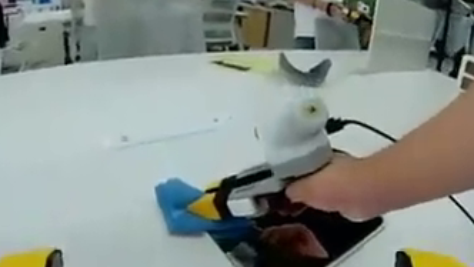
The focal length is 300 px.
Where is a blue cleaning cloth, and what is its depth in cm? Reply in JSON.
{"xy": [173, 193], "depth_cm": 37.8}
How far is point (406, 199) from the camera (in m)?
0.237
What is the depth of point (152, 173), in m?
0.460
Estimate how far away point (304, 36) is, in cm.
169.9
